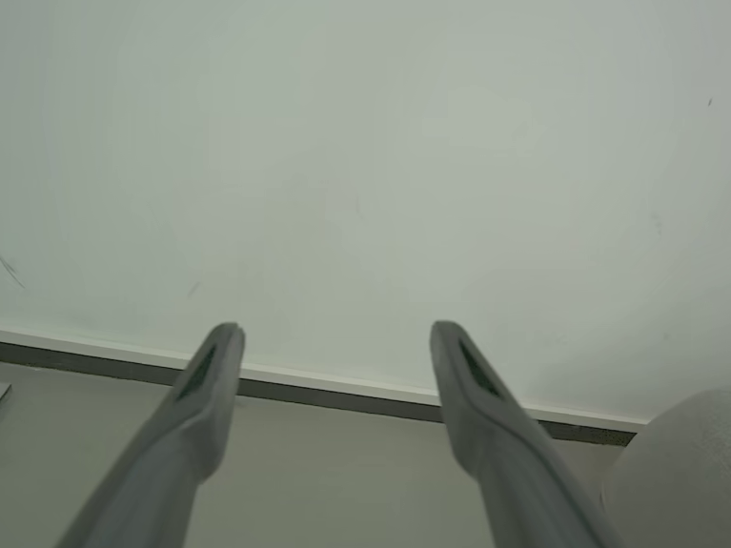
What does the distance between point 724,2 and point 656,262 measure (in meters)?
0.337

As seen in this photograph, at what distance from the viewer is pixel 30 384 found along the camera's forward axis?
662 millimetres

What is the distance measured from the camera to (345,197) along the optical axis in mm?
624

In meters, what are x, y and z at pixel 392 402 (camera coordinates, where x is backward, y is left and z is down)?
(-0.801, -0.046, 0.223)

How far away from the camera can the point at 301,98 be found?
0.562 metres

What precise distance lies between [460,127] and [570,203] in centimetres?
19.3

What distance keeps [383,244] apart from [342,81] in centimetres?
21.9

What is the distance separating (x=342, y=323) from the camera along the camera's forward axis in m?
0.719

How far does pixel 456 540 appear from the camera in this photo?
0.639m

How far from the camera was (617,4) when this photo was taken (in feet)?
1.801

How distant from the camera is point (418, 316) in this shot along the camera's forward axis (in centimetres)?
72.6

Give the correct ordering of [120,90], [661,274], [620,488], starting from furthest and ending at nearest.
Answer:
[661,274], [620,488], [120,90]

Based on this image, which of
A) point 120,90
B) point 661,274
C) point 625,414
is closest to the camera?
point 120,90

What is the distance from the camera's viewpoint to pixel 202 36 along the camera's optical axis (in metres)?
0.519

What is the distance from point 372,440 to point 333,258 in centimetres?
31.9

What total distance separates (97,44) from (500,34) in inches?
18.09

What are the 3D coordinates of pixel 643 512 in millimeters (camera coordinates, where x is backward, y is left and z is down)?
(-562, -336, 288)

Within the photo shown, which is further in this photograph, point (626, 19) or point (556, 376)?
point (556, 376)

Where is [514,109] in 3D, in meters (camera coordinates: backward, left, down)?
(-0.593, -0.181, -0.201)

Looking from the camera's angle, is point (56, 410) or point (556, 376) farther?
point (556, 376)

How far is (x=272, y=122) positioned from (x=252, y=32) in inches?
3.89

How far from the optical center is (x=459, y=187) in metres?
0.634
